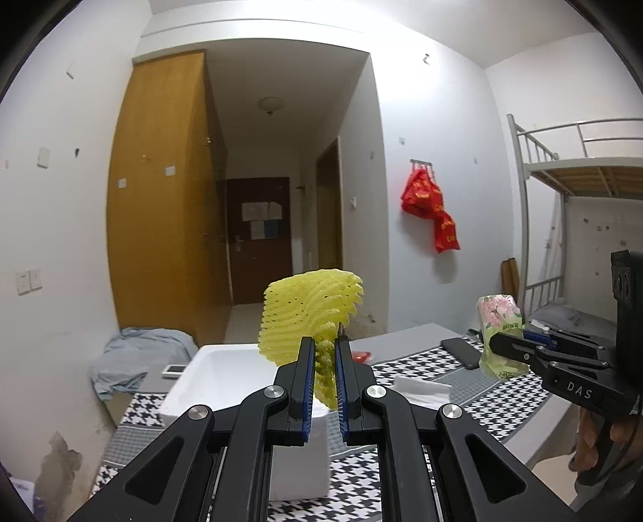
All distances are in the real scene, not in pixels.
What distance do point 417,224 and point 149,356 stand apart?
1837 mm

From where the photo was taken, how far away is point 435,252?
1.671 m

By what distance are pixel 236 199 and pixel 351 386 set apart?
4.057 meters

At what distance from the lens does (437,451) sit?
0.054 meters

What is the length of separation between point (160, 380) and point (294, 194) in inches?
149.55

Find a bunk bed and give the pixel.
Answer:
(583,169)

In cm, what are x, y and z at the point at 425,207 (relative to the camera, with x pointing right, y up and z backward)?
(66.4, 47.0, -147.0)

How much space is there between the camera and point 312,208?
326.1 cm

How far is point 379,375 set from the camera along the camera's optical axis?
535 millimetres

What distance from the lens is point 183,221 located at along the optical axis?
127.3cm

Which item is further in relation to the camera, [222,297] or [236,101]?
[222,297]

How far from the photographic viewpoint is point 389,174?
4.860 feet

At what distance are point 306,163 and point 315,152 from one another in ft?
1.595

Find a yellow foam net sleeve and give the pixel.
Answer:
[310,309]

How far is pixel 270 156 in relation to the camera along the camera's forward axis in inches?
144.65

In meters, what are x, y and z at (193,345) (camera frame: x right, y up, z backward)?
(-0.805, -0.413, -1.350)

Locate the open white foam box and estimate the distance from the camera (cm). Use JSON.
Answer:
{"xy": [225, 374], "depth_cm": 34.0}

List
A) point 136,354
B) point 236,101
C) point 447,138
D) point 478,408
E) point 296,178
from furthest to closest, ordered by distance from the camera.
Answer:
point 296,178, point 236,101, point 447,138, point 136,354, point 478,408

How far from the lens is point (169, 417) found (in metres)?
0.179

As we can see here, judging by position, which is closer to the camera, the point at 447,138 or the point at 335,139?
the point at 447,138
